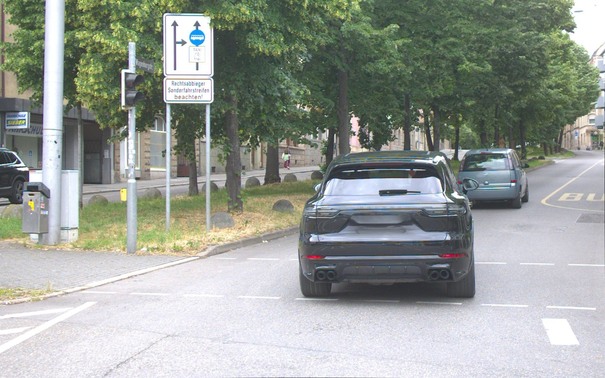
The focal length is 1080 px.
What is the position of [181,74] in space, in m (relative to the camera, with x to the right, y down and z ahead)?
(-2.14, -1.98, 19.35)

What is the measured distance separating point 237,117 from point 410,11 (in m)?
8.18

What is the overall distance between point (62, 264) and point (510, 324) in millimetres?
7893

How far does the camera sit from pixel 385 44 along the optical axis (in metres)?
24.7

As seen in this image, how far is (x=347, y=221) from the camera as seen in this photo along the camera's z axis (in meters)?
11.1

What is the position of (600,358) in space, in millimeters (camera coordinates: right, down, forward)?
(2444, 1405, 8792)

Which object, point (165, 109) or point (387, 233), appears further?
point (165, 109)

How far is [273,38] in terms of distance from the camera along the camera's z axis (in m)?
20.4

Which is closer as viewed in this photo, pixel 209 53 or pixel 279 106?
pixel 209 53

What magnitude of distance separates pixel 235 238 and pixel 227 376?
10859mm

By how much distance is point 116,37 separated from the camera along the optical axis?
19790 millimetres

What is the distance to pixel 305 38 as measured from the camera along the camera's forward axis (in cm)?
2110

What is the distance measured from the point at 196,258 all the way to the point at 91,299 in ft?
14.1

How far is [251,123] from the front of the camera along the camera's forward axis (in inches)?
919

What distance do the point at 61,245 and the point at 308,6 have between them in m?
6.41

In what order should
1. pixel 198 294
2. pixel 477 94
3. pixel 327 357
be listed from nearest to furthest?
pixel 327 357
pixel 198 294
pixel 477 94

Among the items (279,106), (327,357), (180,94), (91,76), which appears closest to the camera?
(327,357)

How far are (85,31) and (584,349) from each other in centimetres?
1549

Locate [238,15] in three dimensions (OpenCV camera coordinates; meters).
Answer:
(-1.09, -2.97, 19.05)

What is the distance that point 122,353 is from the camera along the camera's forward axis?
8902 mm

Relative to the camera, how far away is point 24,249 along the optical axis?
17669 mm

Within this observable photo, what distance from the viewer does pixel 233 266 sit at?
52.8 ft

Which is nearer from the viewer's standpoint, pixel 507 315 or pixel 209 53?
pixel 507 315
